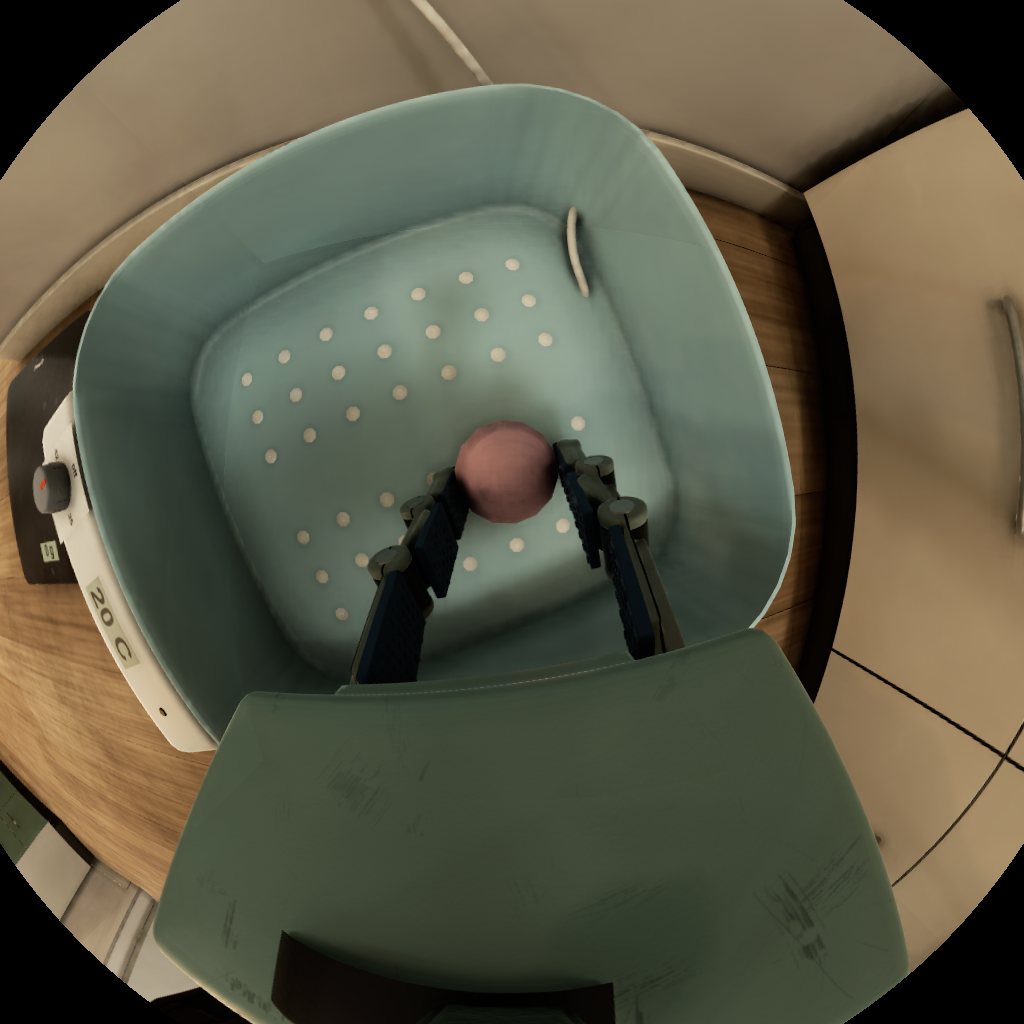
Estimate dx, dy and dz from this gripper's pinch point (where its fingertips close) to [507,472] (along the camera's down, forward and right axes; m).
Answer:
(-0.008, -0.013, -0.001)

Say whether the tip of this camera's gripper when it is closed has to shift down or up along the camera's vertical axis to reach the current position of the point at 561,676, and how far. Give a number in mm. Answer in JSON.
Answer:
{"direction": "down", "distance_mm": 31}

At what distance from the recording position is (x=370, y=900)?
21mm

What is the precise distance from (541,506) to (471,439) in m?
0.046

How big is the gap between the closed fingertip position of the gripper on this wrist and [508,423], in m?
0.034

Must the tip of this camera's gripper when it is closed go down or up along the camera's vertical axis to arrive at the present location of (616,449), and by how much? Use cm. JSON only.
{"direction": "up", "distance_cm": 3.4}

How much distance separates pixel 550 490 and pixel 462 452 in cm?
4.5

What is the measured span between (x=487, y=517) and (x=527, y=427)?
0.048 metres

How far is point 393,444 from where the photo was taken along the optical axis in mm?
221

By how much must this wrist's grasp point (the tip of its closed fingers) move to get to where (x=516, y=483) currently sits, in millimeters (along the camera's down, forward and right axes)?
(-4, -12, 3)

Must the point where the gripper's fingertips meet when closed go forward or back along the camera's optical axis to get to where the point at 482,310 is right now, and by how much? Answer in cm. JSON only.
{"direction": "forward", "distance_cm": 4.2}

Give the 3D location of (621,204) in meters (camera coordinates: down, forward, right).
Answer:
(-0.172, 0.148, 0.061)

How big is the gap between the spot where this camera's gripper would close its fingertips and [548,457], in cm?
2.4

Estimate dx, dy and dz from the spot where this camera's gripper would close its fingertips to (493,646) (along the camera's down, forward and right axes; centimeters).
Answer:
(9.8, 6.2, -1.1)

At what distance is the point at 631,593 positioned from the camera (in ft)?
0.259

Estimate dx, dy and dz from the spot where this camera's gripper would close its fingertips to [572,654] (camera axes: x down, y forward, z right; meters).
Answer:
(0.088, 0.023, 0.035)

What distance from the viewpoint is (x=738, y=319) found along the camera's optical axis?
0.406ft

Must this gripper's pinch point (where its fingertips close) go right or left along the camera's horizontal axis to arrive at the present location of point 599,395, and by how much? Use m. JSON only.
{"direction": "right", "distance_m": 0.059}

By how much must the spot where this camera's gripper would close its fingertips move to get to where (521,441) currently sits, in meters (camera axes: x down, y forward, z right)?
(-0.023, -0.009, 0.005)

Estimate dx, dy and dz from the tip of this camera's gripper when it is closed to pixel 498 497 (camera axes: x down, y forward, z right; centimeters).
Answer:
(0.2, -0.9, -0.5)
